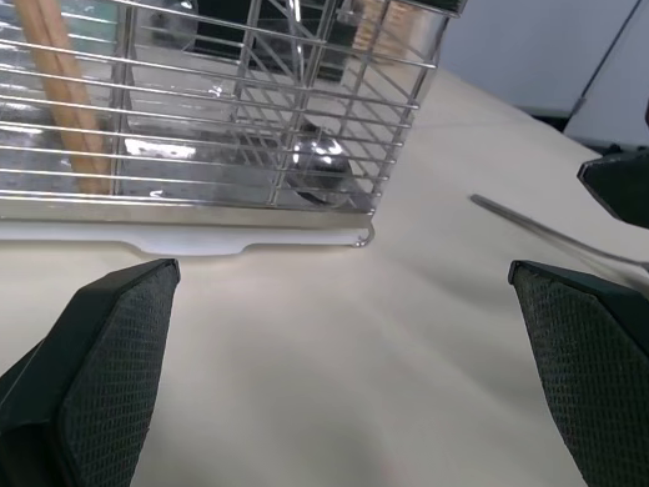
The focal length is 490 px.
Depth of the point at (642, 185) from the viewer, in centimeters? Estimated at 18.7 cm.
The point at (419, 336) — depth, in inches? The point at (419, 336) sits about 9.3 in away.
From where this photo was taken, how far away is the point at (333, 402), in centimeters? Roughly 18.7 cm from the viewpoint.
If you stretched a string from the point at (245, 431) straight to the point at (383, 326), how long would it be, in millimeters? They're about 92 mm apart.
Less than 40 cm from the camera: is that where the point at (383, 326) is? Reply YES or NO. YES
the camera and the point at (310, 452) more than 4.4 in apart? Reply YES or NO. YES
